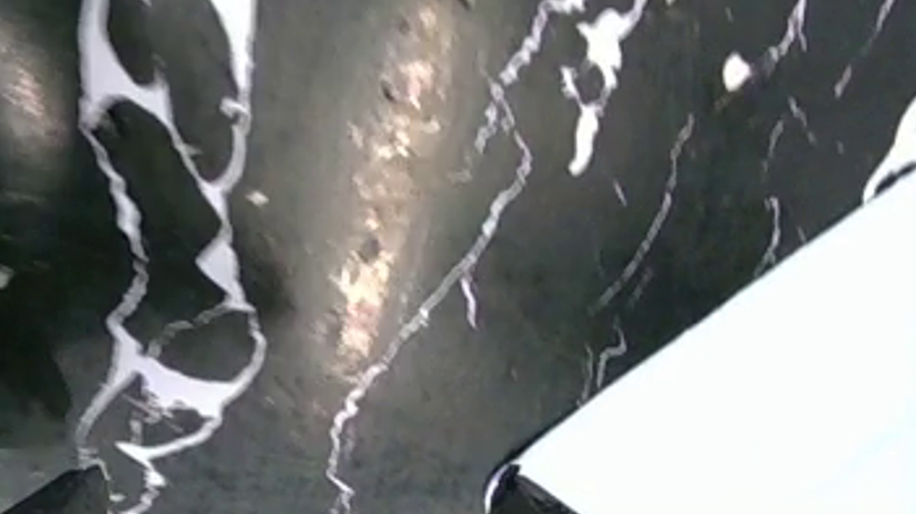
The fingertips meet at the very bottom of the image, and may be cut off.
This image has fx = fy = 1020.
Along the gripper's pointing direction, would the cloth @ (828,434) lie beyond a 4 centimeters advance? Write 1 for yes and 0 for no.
1

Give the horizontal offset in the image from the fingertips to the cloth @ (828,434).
5.0 inches right.

